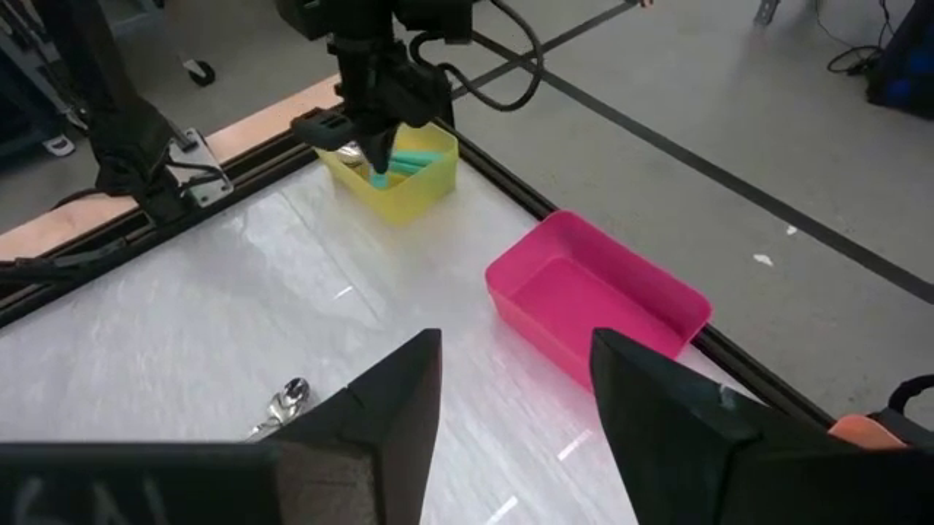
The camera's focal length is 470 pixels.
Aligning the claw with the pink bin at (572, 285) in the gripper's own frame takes 104 millimetres right and 150 millimetres down.
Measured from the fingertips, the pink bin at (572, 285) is 430 millimetres away.
